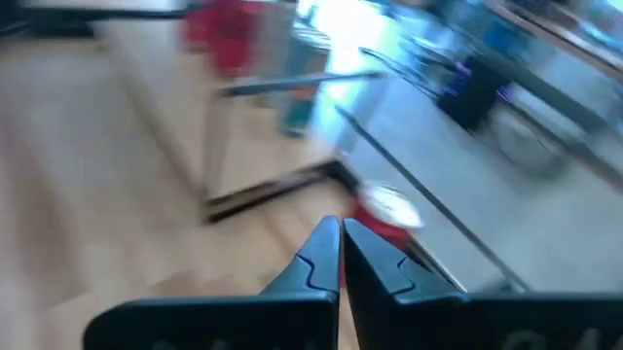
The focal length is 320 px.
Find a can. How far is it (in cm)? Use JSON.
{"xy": [385, 212], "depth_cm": 29.2}
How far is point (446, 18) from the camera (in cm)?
318.9
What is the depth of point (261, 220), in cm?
39.3
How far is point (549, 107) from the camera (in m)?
2.688
